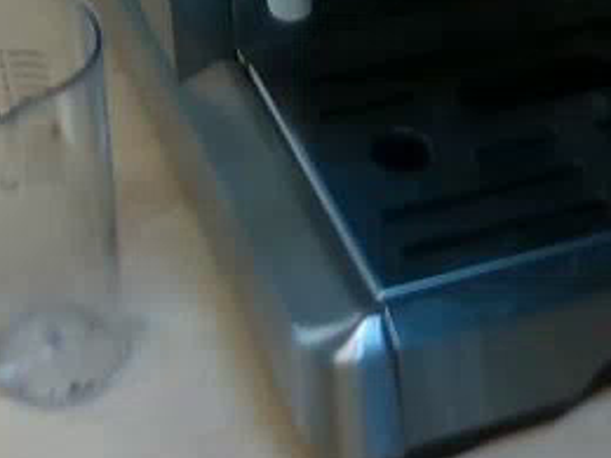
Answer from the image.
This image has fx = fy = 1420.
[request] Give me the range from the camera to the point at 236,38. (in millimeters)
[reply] 459
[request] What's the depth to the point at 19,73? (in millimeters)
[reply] 405
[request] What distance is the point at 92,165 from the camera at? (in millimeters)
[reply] 385
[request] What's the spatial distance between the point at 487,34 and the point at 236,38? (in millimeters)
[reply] 82
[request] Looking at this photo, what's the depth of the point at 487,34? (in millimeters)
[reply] 475
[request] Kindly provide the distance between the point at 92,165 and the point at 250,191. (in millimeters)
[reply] 54
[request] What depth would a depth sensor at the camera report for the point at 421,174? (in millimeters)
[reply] 424
